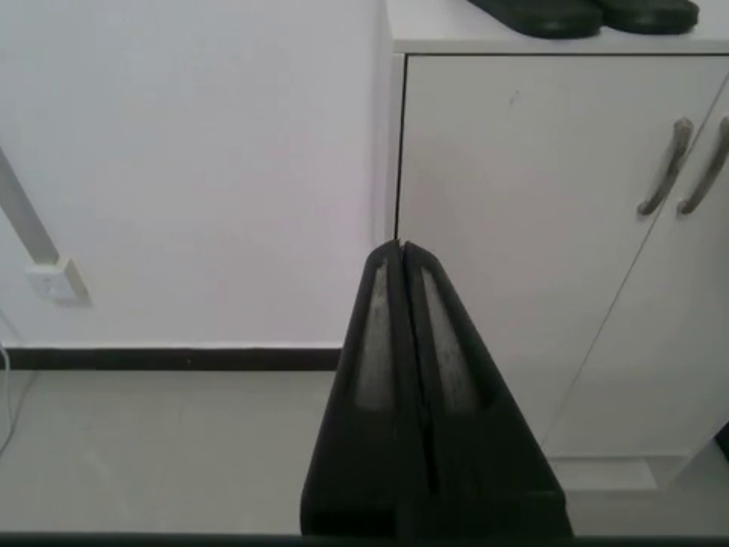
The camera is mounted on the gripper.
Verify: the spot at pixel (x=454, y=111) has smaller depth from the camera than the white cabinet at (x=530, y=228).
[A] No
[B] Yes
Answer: B
